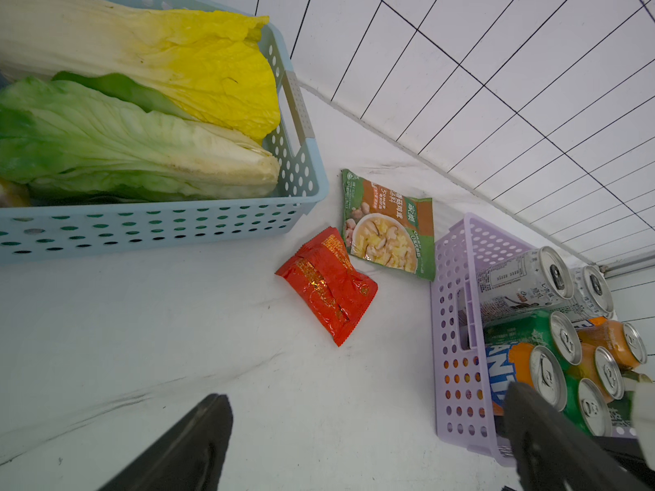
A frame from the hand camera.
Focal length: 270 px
Operator: Hey, which is nearer the camera, pixel (291,215) or pixel (460,75)?
Robot: Pixel (291,215).
Operator: Camera-to-pixel (596,183) range? [millimeters]
Robot: About 484 millimetres.
Operator: Give the depth of pixel (502,279) relative to the camera. [millimeters]
Robot: About 283 millimetres.
Operator: What is the range offset of pixel (498,276) behind pixel (183,458)? [millimeters]
Robot: About 218 millimetres.
Operator: So how far away from us is pixel (80,294) in this picture? [millimeters]
Robot: About 223 millimetres.
